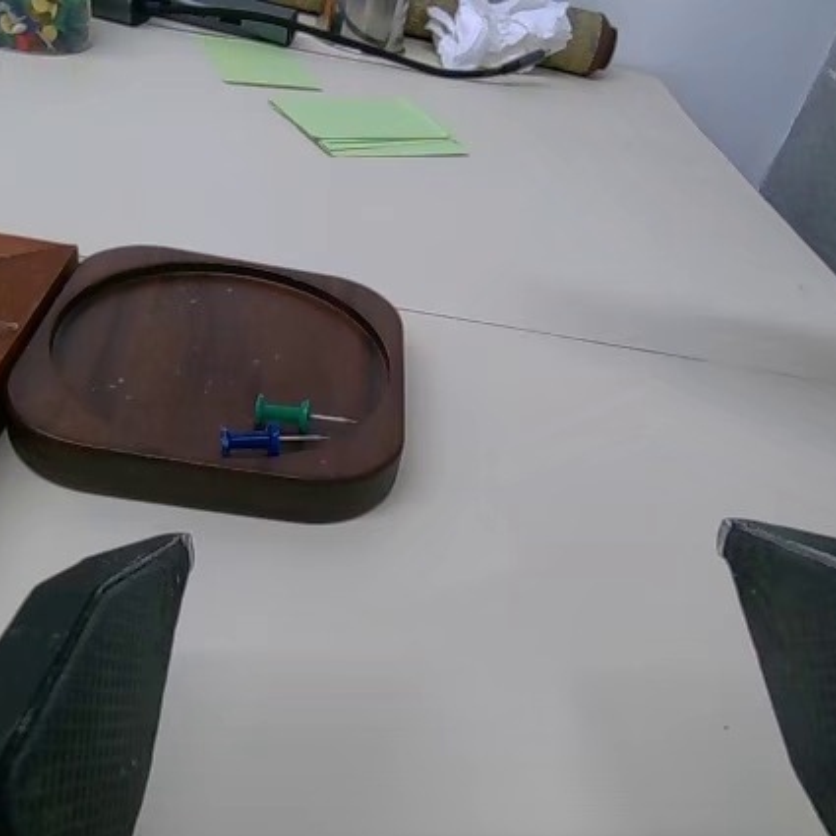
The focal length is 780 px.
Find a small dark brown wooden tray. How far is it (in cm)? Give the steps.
Pixel: (160, 475)
Edges: (23, 354), (404, 411)
Apparent span = √((404 - 23)² + (411 - 354)²) = 385 px
Real span ≈ 8.9 cm
Depth = focal length × real span / apparent span = 780 × 8.9 / 385 = 18.0 cm
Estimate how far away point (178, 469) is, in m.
0.164
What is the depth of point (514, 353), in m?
0.247
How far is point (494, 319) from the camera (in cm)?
26.1
